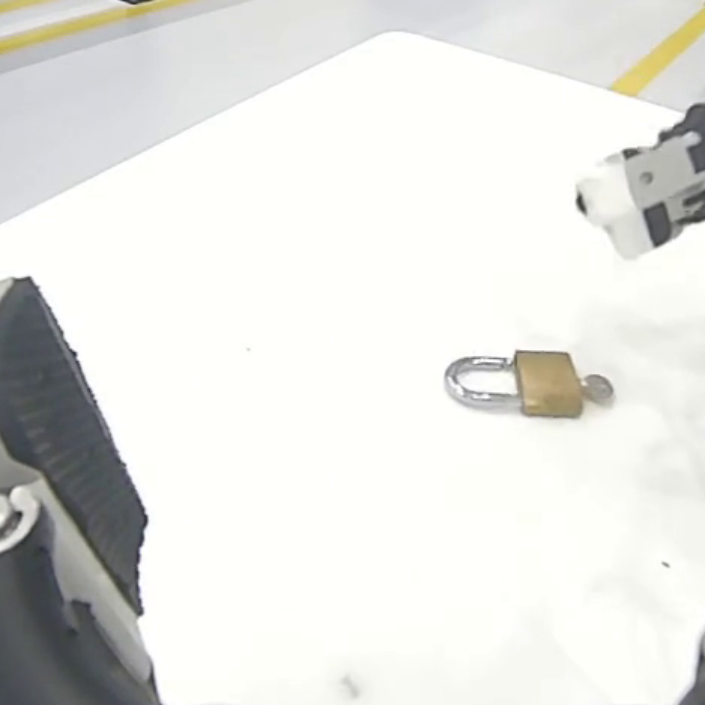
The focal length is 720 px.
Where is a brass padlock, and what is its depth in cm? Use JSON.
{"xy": [549, 385], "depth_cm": 39.5}
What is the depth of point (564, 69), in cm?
253.7
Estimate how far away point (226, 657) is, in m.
0.27
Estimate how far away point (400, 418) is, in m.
0.38
